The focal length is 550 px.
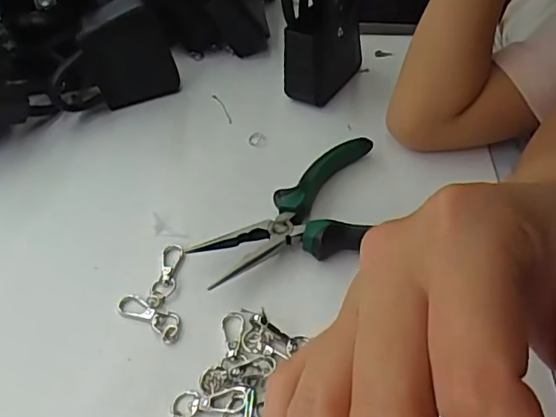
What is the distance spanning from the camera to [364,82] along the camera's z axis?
0.475 meters

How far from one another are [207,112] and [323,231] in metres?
0.175

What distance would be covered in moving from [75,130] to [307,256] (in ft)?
0.732

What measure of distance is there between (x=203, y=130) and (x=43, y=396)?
23.1 cm

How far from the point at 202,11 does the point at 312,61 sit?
0.379ft

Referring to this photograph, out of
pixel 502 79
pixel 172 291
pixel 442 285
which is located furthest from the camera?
pixel 502 79

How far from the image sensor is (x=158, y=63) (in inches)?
17.77

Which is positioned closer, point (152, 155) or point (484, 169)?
point (484, 169)

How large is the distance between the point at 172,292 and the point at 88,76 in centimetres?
20.8

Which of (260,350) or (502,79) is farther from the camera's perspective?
(502,79)

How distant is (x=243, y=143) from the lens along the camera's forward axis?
42.5 centimetres

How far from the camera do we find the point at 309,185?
0.362 m

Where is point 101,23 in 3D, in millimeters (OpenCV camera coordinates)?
(-129, -135, 414)

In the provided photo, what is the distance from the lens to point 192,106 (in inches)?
18.10

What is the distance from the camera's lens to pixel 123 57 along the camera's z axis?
435mm

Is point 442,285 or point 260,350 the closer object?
point 442,285

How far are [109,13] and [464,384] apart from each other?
40.4 centimetres

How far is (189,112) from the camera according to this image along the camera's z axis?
0.456 m

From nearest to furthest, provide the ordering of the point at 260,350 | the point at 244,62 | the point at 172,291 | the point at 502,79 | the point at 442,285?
the point at 442,285
the point at 260,350
the point at 172,291
the point at 502,79
the point at 244,62

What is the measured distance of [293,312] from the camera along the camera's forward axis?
31.7 centimetres

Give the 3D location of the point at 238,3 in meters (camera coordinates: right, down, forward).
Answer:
(-0.033, -0.172, 0.468)

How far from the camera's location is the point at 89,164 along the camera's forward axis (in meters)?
0.433

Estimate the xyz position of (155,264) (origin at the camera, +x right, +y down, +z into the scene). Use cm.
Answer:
(-7.5, 3.5, 34.3)
